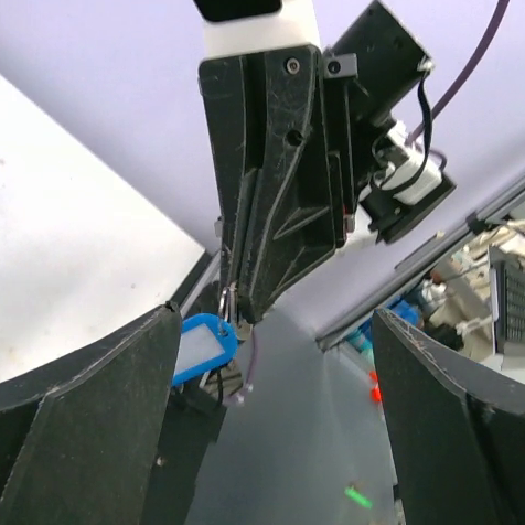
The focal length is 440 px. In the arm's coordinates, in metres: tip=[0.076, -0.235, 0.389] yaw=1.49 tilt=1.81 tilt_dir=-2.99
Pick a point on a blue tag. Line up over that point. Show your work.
Blue tag: pixel (207, 342)
Spot straight below the gripper: (205, 373)
Error right in the image ≈ -0.006 m
Error up in the image ≈ 0.004 m
Image right, in the arm's axes = (cos(yaw), sin(yaw)) = (cos(1.49), sin(1.49)) = (0.081, 0.997)
Image up, in the arm's axes = (-sin(yaw), cos(yaw)) = (-0.997, 0.081)
Move = error right × image right + error up × image up = -0.006 × (0.081, 0.997) + 0.004 × (-0.997, 0.081) = (-0.004, -0.006) m
Goal = tip + move = (0.076, -0.235) + (-0.004, -0.006) = (0.072, -0.241) m
Distance to move = √((-0.004)² + (-0.006)²) = 0.007 m
Already lined up (within 0.02 m)? 0.007 < 0.02, so yes
